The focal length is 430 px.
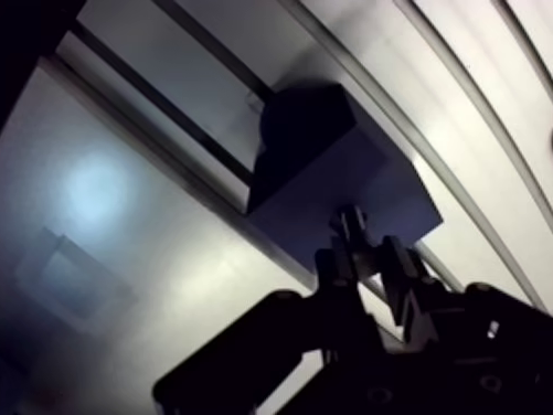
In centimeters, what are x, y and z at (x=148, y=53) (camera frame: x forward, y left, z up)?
(23.9, 7.9, 9.4)

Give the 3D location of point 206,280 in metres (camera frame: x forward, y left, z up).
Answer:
(0.319, 0.053, -0.056)

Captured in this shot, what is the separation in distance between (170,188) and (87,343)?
0.685 ft

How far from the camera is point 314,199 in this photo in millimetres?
208

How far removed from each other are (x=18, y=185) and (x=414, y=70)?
0.952ft

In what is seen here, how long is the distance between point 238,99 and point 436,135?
0.13m

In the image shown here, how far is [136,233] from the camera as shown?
29.7 centimetres

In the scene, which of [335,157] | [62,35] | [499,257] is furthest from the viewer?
[499,257]

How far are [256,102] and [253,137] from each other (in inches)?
0.93

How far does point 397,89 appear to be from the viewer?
0.805 feet

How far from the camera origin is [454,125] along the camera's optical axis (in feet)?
0.84

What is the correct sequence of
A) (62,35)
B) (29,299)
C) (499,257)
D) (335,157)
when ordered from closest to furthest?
(335,157)
(62,35)
(499,257)
(29,299)

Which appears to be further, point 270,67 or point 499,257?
point 499,257

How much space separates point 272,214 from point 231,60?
0.10 meters

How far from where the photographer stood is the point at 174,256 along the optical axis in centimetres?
30.7

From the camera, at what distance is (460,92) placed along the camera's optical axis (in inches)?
9.59

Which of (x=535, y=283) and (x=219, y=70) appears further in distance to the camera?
(x=535, y=283)

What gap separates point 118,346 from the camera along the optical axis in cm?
37.0

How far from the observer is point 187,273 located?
1.032 feet

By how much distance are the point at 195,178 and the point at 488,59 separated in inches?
8.17

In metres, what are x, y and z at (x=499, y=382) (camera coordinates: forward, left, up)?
(0.078, -0.049, -0.039)

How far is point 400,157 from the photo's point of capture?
0.733ft

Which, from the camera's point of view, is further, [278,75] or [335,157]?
[278,75]
